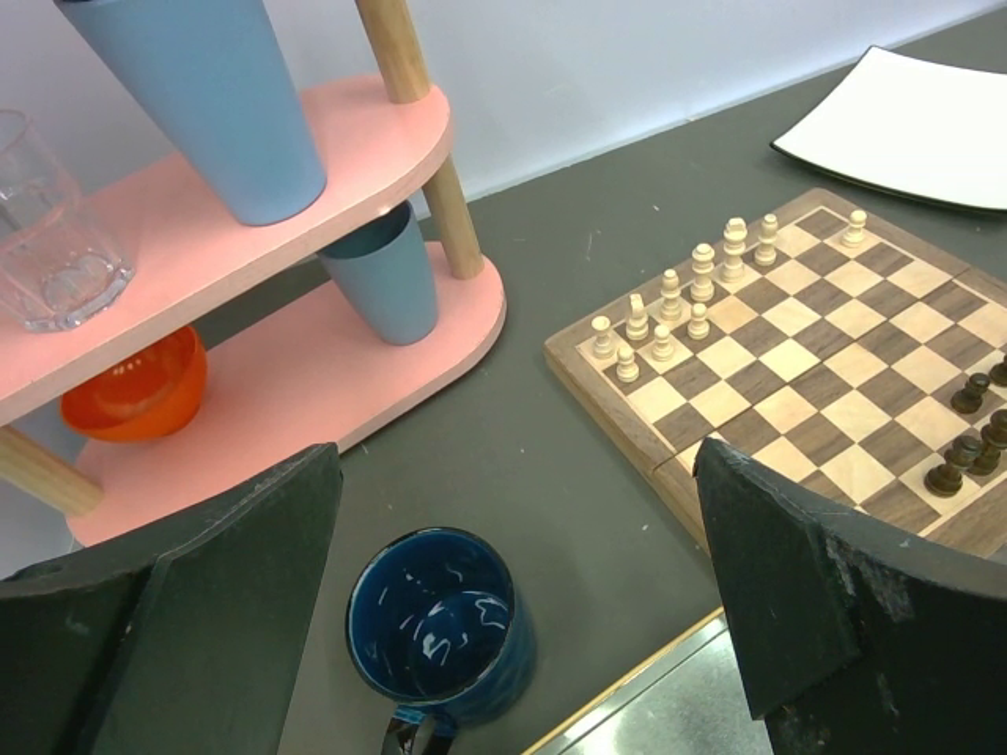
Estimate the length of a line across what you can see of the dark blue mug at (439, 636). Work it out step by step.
Actual size ≈ 10.5 cm
Edges: (406, 535), (468, 724)
Size in pixels = √((468 - 406)² + (724 - 535)²) = 199 px
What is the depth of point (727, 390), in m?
0.422
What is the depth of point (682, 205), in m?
0.592
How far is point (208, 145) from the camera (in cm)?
31.5
